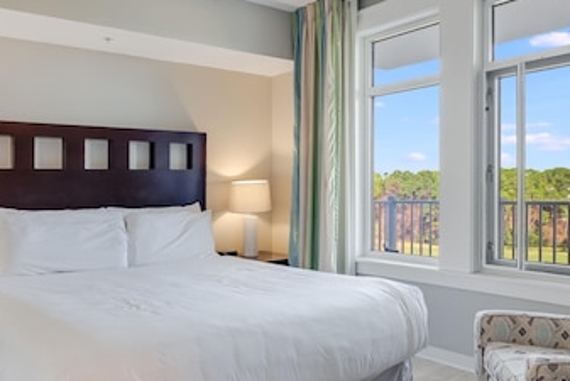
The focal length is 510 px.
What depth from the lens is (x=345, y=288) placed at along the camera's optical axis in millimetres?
2768

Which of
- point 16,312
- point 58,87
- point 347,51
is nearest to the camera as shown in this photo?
point 16,312

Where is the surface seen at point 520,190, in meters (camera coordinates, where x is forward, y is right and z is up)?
(3.75, 1.54, 0.00)

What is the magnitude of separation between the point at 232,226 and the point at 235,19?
186 cm

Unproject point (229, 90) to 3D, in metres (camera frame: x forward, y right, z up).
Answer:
(4.84, -0.55, 0.94)

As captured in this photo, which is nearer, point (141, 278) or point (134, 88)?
point (141, 278)

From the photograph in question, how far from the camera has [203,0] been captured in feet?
13.1

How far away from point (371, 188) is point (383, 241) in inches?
18.1

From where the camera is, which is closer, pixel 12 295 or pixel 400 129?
pixel 12 295

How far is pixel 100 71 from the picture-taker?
392cm

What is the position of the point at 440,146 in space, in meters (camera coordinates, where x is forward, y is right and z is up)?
(3.96, 1.10, 0.32)

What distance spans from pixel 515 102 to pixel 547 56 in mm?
340

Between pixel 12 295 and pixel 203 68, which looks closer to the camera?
pixel 12 295

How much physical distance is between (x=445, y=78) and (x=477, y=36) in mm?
335

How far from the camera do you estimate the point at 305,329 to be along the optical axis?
2.23 m

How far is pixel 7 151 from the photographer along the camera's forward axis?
3.43m

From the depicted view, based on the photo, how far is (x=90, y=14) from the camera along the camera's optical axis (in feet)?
10.9

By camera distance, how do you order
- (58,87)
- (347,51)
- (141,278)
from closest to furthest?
(141,278), (58,87), (347,51)

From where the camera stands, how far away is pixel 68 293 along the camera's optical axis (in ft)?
8.26

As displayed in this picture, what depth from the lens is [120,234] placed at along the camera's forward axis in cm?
346

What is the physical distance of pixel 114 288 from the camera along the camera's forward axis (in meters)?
2.67

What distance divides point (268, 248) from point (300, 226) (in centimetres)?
67

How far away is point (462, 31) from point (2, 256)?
3.42 metres
